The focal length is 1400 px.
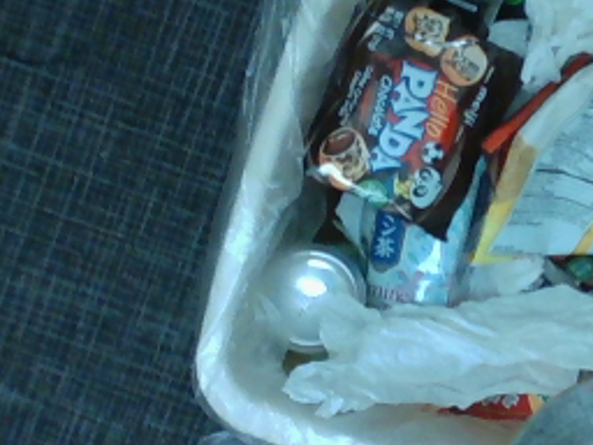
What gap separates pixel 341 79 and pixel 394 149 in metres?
0.044

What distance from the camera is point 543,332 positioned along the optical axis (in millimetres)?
717

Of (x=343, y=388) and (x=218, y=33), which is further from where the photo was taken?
(x=218, y=33)

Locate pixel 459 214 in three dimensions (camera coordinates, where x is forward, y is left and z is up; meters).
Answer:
(0.717, -0.083, 0.004)

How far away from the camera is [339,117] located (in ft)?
2.290

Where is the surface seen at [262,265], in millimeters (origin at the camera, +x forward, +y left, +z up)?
(691, 16, -21)

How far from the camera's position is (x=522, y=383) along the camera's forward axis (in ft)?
2.338

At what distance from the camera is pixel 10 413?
41.06 inches

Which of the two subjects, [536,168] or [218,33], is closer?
[536,168]

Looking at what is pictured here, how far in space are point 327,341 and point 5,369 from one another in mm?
423

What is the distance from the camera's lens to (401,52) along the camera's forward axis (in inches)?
27.26

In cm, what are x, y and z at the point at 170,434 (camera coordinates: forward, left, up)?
(102.5, 8.9, -15.2)

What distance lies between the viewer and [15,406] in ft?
3.420

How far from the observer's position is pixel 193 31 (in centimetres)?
101.9

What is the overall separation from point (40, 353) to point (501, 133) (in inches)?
18.21

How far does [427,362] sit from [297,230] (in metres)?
0.096

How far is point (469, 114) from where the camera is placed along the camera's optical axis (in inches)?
27.55

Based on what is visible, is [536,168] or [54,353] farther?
[54,353]

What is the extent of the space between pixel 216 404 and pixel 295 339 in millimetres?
55

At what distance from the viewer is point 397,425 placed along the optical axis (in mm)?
682

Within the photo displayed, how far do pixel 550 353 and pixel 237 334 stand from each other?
0.534ft
